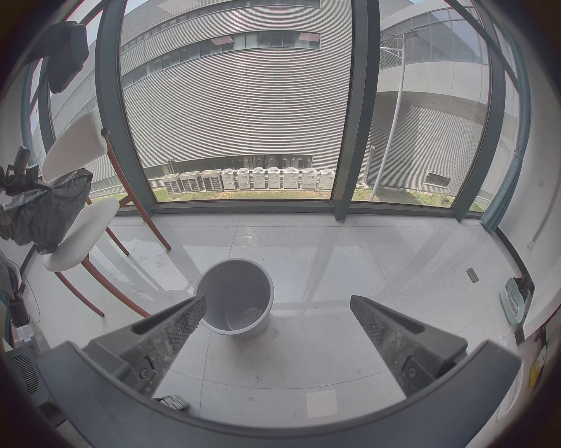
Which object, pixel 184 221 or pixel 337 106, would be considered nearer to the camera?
pixel 337 106

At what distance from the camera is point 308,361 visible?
0.168 m

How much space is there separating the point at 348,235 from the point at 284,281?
0.638ft

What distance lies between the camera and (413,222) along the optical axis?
0.386 m

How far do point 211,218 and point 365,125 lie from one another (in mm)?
420

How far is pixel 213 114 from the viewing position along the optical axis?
342 millimetres

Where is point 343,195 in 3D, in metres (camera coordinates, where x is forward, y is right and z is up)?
(0.346, 0.153, 0.072)

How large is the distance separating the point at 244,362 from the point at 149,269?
10.95 inches

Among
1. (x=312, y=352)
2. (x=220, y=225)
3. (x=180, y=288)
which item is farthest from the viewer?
(x=220, y=225)

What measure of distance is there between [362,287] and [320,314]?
97 millimetres

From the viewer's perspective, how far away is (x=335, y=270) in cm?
28.1

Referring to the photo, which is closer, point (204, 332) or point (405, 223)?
point (204, 332)

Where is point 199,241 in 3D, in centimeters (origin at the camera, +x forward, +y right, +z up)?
(33.0, -18.8, -4.0)

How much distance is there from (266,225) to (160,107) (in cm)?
41.4

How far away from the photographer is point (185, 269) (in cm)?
27.6

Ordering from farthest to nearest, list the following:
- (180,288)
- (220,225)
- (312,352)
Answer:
(220,225) > (180,288) > (312,352)

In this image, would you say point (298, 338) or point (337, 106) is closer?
point (298, 338)

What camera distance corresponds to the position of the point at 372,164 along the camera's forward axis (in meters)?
0.363

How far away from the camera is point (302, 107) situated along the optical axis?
0.292m

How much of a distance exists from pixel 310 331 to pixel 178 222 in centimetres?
41.3

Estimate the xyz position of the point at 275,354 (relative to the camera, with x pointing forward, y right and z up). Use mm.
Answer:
(177, -6, -186)

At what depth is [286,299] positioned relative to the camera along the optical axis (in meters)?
0.240

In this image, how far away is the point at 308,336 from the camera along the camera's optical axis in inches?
7.69
